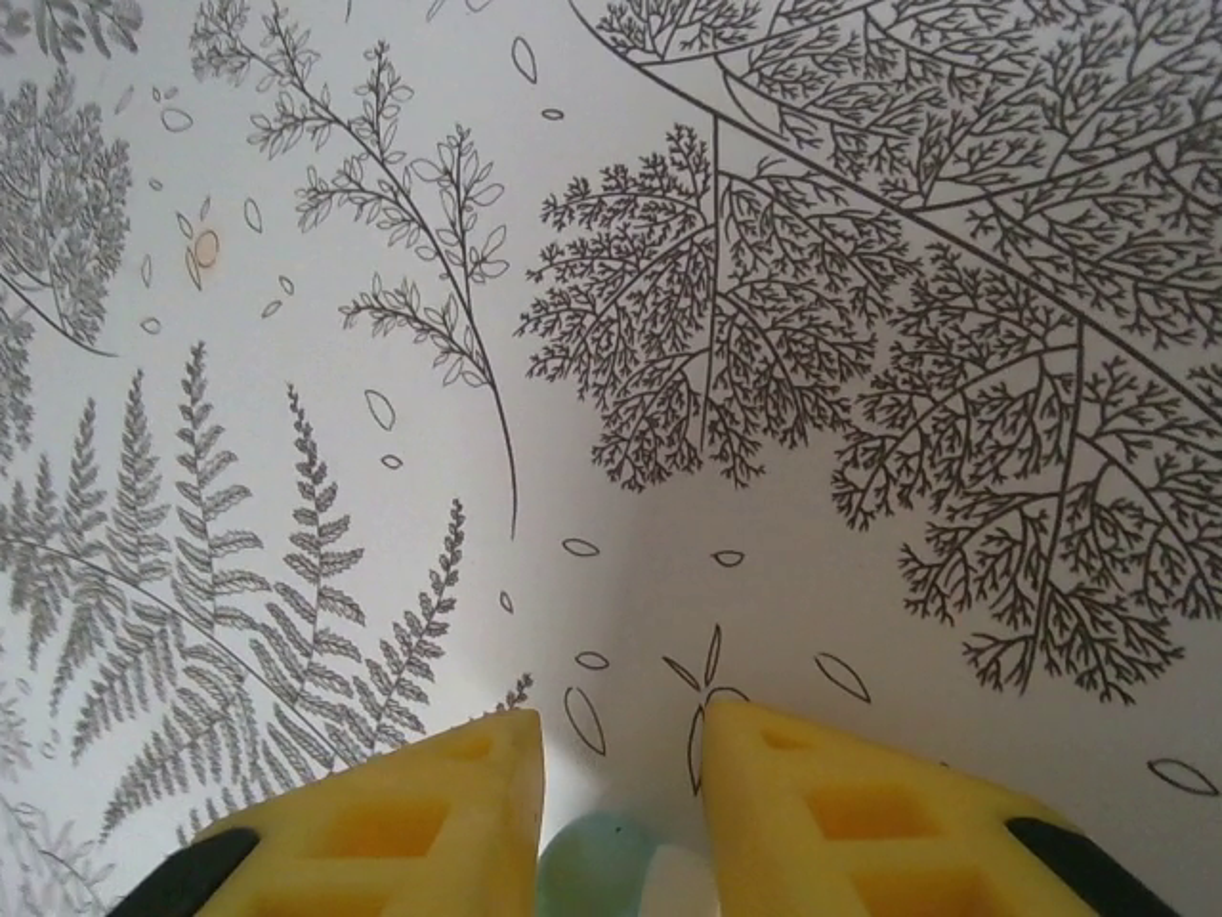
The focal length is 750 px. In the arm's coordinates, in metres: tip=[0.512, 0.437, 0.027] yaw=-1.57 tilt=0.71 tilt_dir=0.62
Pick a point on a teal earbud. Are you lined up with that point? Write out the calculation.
Teal earbud: at (594, 870)
Spot straight below the gripper: (645, 731)
Gap right in the picture ≈ -0.008 m
Gap up in the picture ≈ -0.019 m
Picture right, in the arm's axes = (cos(yaw), sin(yaw)) = (cos(-1.57), sin(-1.57)) = (0.001, -1.000)
Picture up, in the arm's axes = (-sin(yaw), cos(yaw)) = (1.000, 0.001)
Move = gap right × picture right + gap up × picture up = -0.008 × (0.001, -1.000) + (-0.019) × (1.000, 0.001) = (-0.019, 0.008) m
Target = tip + move = (0.512, 0.437) + (-0.019, 0.008) = (0.493, 0.445) m
Length of the move = √((-0.019)² + 0.008²) = 0.021 m
Lined up (within 0.02 m)? 0.021 ≥ 0.02, so no
